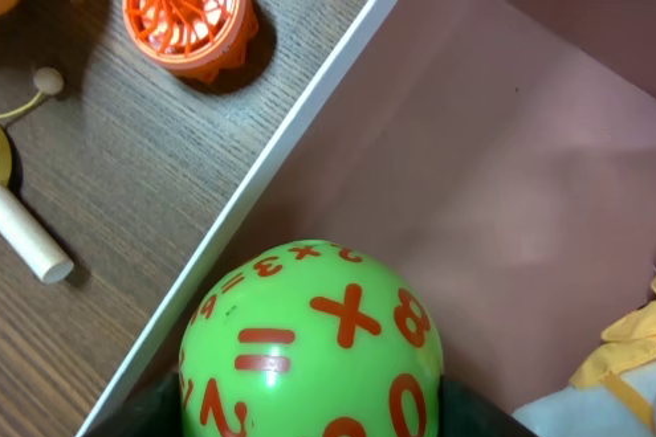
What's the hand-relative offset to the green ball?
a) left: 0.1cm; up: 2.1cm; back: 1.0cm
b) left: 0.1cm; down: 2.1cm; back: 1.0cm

a

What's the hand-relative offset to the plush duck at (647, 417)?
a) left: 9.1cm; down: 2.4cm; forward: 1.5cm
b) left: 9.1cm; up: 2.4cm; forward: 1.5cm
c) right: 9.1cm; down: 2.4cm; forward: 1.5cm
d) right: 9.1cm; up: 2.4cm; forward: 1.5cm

c

